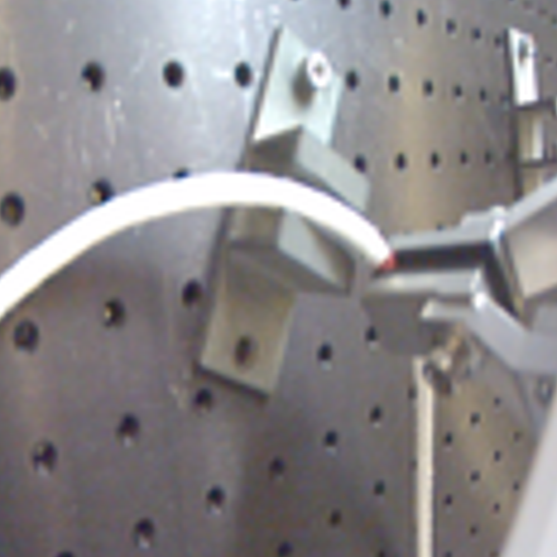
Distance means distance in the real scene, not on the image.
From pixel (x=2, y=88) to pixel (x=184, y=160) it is 56 millimetres.
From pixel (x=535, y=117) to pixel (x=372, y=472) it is 188 millimetres.
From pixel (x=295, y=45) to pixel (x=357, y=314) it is 77 millimetres.
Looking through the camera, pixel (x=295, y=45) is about 162 millimetres away.
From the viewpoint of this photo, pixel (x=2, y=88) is 123 millimetres away.
